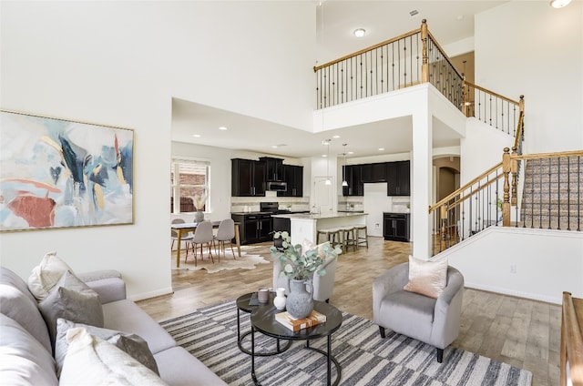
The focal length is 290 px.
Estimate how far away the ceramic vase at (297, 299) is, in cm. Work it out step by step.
Endpoints: (299, 280), (299, 319)
True size ≈ 28.5 cm
Size in pixels = 319 − 280 = 39 px
Depth = focal length × true size / size in pixels = 290 × 28.5 / 39 = 211.9 cm
